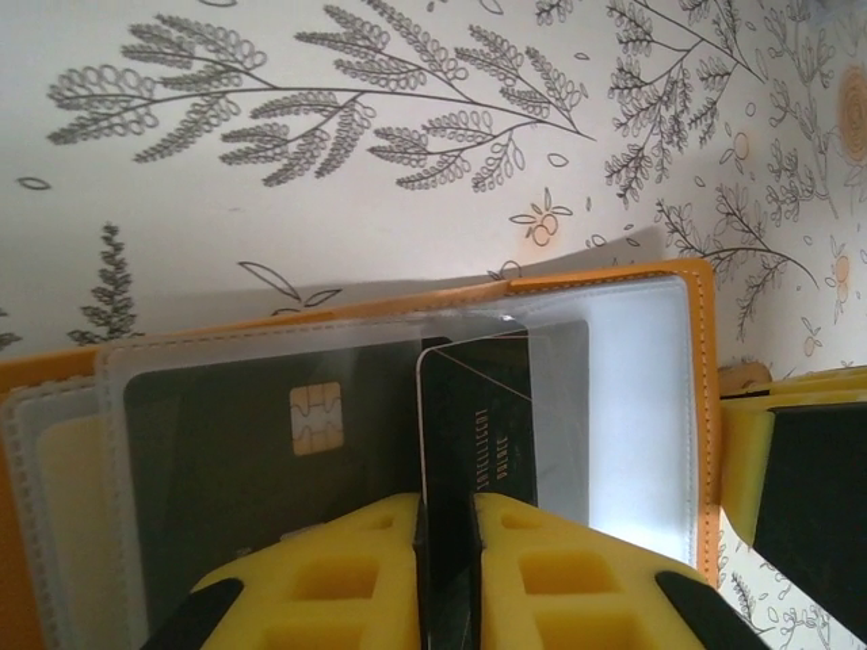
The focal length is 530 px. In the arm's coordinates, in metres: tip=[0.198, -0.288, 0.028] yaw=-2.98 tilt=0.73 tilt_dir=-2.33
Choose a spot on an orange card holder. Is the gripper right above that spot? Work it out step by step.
Orange card holder: pixel (612, 279)
Spot straight below the gripper: (448, 518)
Gap right in the picture ≈ 0.047 m
Gap up in the picture ≈ 0.043 m
Picture right, in the arm's axes = (cos(yaw), sin(yaw)) = (cos(-2.98), sin(-2.98)) = (-0.987, -0.161)
Picture up, in the arm's axes = (-sin(yaw), cos(yaw)) = (0.161, -0.987)
Move = gap right * picture right + gap up * picture up = 0.047 * (-0.987, -0.161) + 0.043 * (0.161, -0.987) = (-0.039, -0.050) m
Target = tip + move = (0.198, -0.288) + (-0.039, -0.050) = (0.159, -0.338) m
Length of the move = sqrt((-0.039)^2 + (-0.050)^2) = 0.063 m
Lined up (within 0.02 m)? 0.063 >= 0.02, so no
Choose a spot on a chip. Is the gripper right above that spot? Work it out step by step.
Chip: pixel (317, 419)
Spot straight below the gripper: (448, 518)
Gap right in the picture ≈ -0.022 m
Gap up in the picture ≈ 0.020 m
Picture right, in the arm's axes = (cos(yaw), sin(yaw)) = (cos(-2.98), sin(-2.98)) = (-0.987, -0.161)
Picture up, in the arm's axes = (-sin(yaw), cos(yaw)) = (0.161, -0.987)
Move = gap right * picture right + gap up * picture up = -0.022 * (-0.987, -0.161) + 0.020 * (0.161, -0.987) = (0.025, -0.016) m
Target = tip + move = (0.198, -0.288) + (0.025, -0.016) = (0.223, -0.304) m
Length of the move = sqrt(0.025^2 + (-0.016)^2) = 0.030 m
Lined up (within 0.02 m)? 0.030 >= 0.02, so no
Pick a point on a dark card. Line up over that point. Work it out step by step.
Dark card: pixel (495, 406)
Spot straight below the gripper: (448, 518)
Gap right in the picture ≈ 0.009 m
Gap up in the picture ≈ 0.019 m
Picture right, in the arm's axes = (cos(yaw), sin(yaw)) = (cos(-2.98), sin(-2.98)) = (-0.987, -0.161)
Picture up, in the arm's axes = (-sin(yaw), cos(yaw)) = (0.161, -0.987)
Move = gap right * picture right + gap up * picture up = 0.009 * (-0.987, -0.161) + 0.019 * (0.161, -0.987) = (-0.006, -0.020) m
Target = tip + move = (0.198, -0.288) + (-0.006, -0.020) = (0.192, -0.308) m
Length of the move = sqrt((-0.006)^2 + (-0.020)^2) = 0.021 m
Lined up before the move (within 0.02 m)? 0.021 >= 0.02, so no
